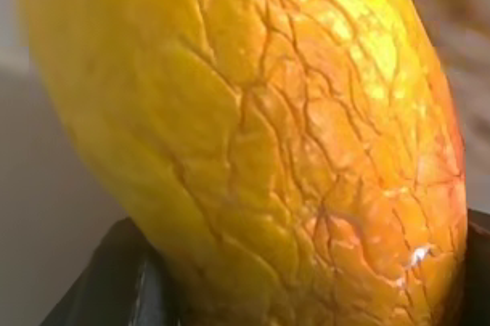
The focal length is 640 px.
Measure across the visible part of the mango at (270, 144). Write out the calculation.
Physical size ~ 3.9 cm
Endpoints: (133, 222), (435, 53)
Apparent size = sqrt((435 - 133)**2 + (222 - 53)**2) = 346 px
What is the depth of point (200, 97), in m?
0.063
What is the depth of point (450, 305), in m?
0.075
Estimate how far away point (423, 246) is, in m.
0.069
